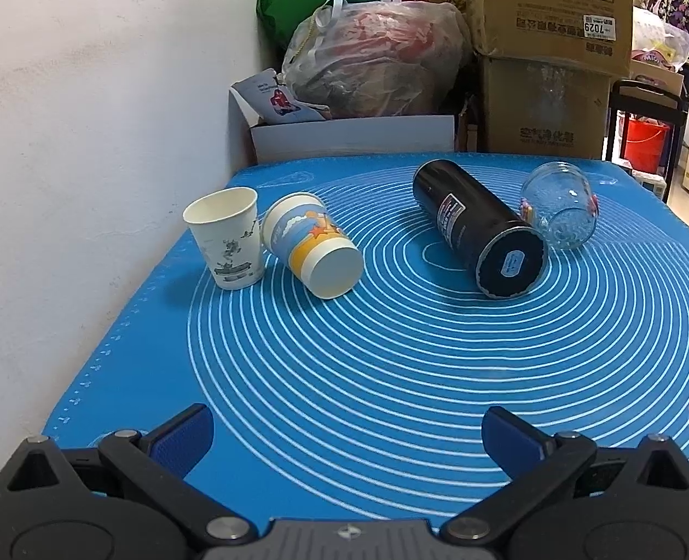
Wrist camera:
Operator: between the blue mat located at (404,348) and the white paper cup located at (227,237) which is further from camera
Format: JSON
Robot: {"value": "white paper cup"}
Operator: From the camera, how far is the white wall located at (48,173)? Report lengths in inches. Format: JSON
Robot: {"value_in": 11.1}
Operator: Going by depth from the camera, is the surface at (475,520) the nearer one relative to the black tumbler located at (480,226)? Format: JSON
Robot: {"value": true}
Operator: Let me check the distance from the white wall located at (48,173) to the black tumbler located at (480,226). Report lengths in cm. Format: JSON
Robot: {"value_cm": 37.3}
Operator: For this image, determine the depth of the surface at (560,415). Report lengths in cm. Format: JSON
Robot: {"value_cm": 21.8}
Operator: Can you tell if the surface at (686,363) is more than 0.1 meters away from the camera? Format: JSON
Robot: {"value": true}
